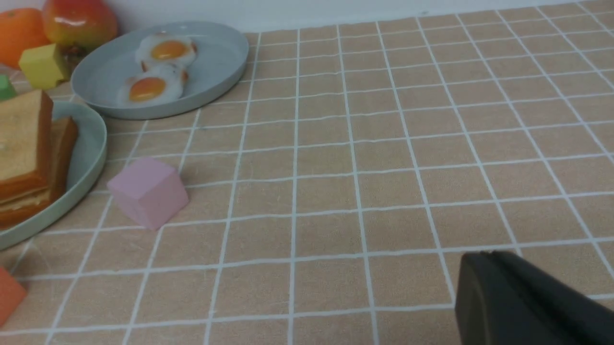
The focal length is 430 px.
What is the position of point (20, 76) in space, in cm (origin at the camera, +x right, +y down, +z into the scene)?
(-34.6, -12.2, 51.1)

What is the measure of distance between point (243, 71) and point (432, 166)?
0.23 meters

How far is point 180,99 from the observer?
1.326ft

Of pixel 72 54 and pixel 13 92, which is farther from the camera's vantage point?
pixel 72 54

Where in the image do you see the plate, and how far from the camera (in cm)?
(91, 149), 38.3 cm

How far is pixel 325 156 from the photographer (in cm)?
35.8

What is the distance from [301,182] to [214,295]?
4.33 inches

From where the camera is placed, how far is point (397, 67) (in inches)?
17.88

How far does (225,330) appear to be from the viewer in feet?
0.83

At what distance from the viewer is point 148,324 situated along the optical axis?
0.26 metres

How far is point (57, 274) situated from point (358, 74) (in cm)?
32.0

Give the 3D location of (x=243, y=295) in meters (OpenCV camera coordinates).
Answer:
(-0.045, 0.071, 0.269)

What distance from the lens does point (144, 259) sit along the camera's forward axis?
297 millimetres

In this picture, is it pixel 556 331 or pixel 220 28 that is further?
pixel 220 28

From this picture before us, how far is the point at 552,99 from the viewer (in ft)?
1.27

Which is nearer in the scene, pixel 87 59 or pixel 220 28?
pixel 87 59

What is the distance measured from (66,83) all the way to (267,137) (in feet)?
0.87

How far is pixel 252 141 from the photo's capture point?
382mm
